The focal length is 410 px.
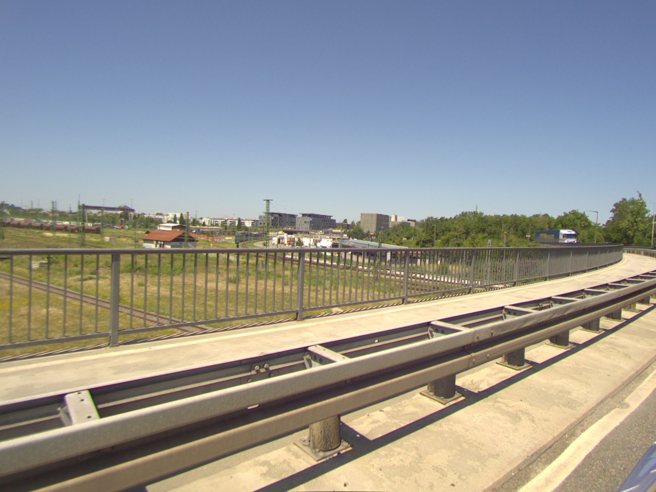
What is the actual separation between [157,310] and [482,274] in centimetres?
4227

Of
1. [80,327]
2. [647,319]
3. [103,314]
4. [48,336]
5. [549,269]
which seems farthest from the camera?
[103,314]

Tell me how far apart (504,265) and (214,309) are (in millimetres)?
39423

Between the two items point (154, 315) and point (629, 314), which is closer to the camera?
point (629, 314)

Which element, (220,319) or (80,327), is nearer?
(80,327)

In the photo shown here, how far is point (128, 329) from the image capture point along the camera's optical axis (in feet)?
118

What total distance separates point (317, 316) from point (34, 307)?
95.8 feet

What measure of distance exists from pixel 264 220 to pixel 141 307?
1308 inches

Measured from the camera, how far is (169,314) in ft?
142

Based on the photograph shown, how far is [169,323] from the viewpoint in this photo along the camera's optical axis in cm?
4028

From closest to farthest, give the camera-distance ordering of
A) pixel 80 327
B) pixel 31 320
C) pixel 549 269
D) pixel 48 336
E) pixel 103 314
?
pixel 549 269 → pixel 48 336 → pixel 80 327 → pixel 31 320 → pixel 103 314

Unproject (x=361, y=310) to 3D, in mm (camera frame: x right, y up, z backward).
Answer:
(4001, -7328, -47813)

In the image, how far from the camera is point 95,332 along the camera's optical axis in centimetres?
3473

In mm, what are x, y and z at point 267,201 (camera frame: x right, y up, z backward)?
(-11102, 7859, -75861)

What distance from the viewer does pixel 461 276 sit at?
8535mm

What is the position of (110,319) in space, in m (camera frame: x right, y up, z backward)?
(-20.49, -6.68, -39.24)

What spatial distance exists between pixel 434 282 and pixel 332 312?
36.9 metres

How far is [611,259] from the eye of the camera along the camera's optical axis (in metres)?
19.1

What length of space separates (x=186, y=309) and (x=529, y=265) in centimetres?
4047

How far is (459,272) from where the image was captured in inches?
331

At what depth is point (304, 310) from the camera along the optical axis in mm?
47085

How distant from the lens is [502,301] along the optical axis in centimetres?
786

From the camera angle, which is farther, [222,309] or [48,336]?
[222,309]
